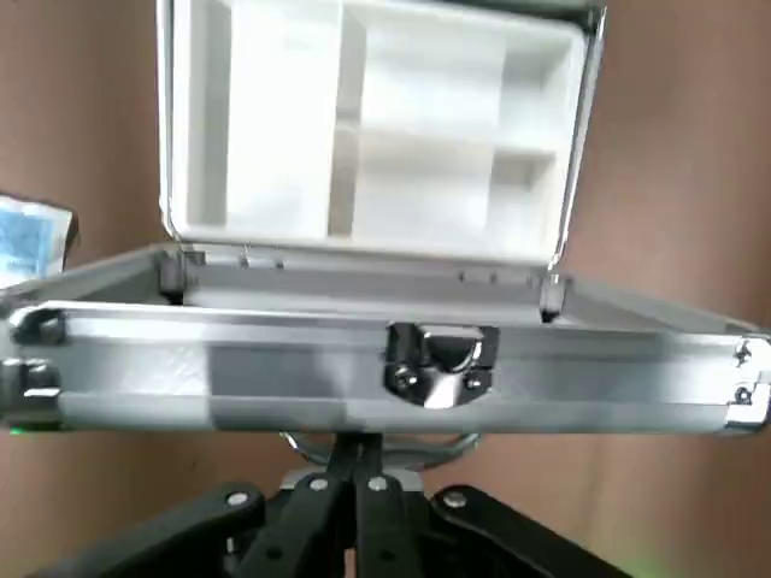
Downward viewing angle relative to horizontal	73 deg
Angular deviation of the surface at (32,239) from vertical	85 deg
